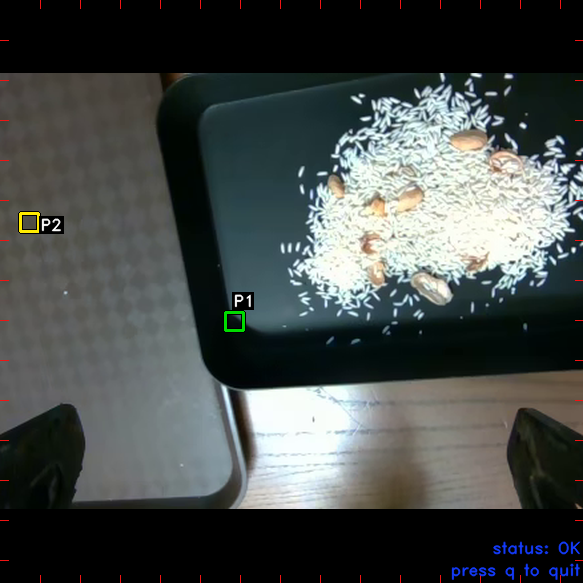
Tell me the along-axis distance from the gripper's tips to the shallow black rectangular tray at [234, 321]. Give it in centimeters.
Ignoring sideways offset, the shallow black rectangular tray at [234, 321] is ahead of the fingertips along the gripper's pointing direction by 19.5 cm.

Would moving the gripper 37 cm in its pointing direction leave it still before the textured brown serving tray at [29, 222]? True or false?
false

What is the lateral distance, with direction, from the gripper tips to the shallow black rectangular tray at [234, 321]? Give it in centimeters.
The lateral offset of the shallow black rectangular tray at [234, 321] from the gripper fingertips is 4.0 cm left.

